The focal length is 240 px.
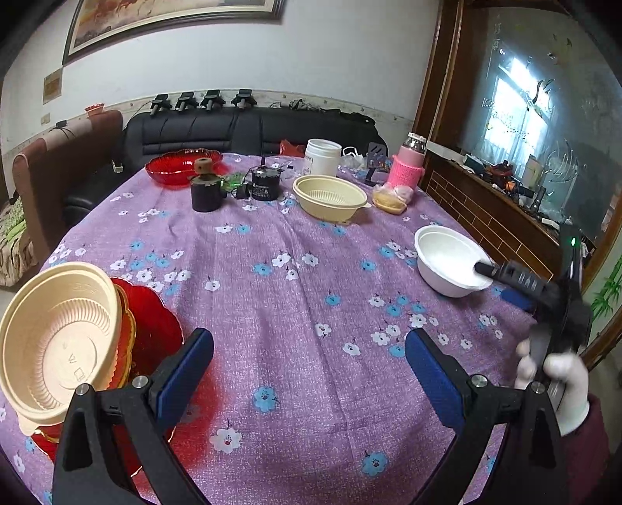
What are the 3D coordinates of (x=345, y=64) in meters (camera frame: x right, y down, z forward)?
(0.254, -1.418, 1.272)

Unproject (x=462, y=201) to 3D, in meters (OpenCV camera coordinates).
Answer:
(0.801, -0.318, 1.046)

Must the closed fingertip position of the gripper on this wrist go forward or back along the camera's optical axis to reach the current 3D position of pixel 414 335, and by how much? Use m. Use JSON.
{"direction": "back", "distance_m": 0.029}

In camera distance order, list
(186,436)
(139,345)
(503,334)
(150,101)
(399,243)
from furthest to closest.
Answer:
(150,101)
(399,243)
(503,334)
(139,345)
(186,436)

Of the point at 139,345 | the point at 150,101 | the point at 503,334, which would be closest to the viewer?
the point at 139,345

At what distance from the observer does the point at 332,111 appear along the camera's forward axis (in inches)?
56.95

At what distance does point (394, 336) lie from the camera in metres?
0.26

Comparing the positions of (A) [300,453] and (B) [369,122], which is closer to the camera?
(A) [300,453]

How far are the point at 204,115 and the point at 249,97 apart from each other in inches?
12.63

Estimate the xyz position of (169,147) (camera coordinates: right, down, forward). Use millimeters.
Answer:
(-882, -717, 1189)

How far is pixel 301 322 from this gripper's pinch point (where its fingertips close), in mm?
127

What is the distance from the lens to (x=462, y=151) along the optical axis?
118.0 centimetres

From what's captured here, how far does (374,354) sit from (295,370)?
0.09 meters

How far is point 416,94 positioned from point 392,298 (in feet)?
6.50

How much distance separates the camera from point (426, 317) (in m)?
0.29

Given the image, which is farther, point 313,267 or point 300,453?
point 313,267

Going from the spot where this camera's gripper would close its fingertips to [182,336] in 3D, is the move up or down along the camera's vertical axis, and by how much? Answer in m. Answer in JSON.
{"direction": "down", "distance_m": 0.026}

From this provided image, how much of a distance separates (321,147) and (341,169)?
19.8cm

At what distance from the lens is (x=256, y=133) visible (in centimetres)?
129.0

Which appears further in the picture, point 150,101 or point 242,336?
point 150,101

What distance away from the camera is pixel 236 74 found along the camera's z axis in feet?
3.95

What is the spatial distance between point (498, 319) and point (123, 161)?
191.9cm

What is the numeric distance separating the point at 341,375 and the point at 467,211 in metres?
1.17

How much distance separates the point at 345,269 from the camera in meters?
0.34

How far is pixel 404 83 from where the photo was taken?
4.563 ft

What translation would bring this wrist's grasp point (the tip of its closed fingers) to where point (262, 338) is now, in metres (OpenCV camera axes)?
(-0.047, 0.043, 0.100)

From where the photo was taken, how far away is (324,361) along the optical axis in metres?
0.22
